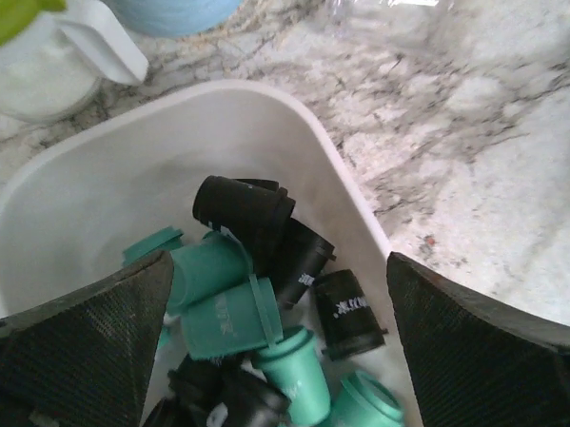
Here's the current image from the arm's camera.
closest to cam between point [71, 159] and point [545, 63]? Point [71, 159]
Tell me how far into the scene point [439, 108] sits, measured from the camera. [cm] Approximately 25 centimetres
Kindly provide the distance between point [523, 184] and point [371, 317]. [cm] Approximately 14 centimetres
